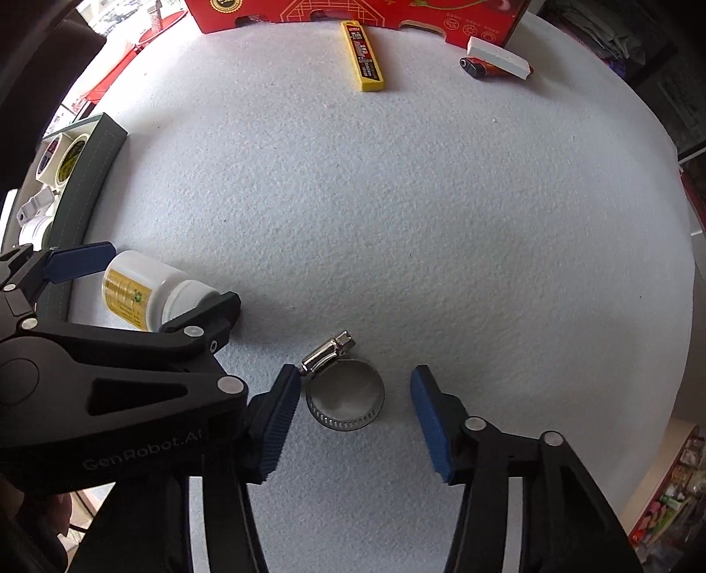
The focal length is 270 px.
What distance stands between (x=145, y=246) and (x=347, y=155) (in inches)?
5.68

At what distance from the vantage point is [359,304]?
0.138 metres

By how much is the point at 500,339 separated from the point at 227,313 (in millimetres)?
144

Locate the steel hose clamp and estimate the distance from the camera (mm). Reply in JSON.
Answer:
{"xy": [345, 399], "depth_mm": 134}

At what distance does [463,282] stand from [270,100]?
0.175 metres

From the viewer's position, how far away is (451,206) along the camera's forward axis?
0.459 feet

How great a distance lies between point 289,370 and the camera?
4.38 inches

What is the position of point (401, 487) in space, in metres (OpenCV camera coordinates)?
(0.027, 0.110, 0.132)

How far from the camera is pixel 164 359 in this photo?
0.240ft

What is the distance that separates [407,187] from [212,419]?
0.142 metres

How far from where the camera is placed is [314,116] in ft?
0.472

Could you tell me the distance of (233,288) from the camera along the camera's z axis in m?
0.139

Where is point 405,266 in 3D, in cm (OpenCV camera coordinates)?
(2.6, -1.8, 13.8)

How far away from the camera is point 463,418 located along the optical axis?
0.081 metres

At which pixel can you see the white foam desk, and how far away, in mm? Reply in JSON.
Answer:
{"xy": [441, 221], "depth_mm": 140}

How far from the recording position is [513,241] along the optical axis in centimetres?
13.9
